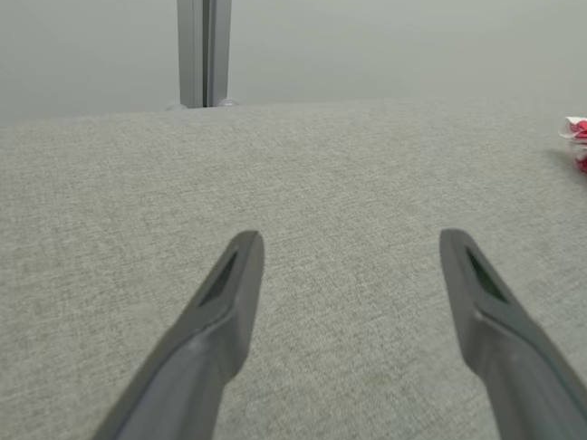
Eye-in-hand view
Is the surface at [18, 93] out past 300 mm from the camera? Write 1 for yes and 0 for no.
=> 1
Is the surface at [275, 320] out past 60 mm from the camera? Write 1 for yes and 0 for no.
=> 1
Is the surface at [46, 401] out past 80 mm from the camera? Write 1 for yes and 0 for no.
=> 1
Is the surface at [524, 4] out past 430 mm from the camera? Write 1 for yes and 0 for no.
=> 1
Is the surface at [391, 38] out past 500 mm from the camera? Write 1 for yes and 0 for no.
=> 1
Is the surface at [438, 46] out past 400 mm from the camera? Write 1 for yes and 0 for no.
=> 1
